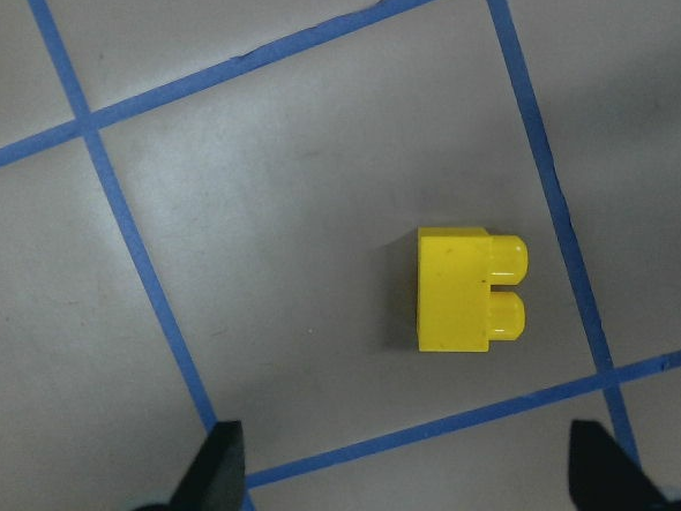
### Should the jaws be shifted right to match up with the yellow block at (462, 262)?
yes

### how far do the fingers have to go forward to get to the yellow block at (462, 262)
Say it as you would aloud.
twelve centimetres

### Which direction along the image's vertical axis must the gripper shift to point at the yellow block at (462, 262)?
up

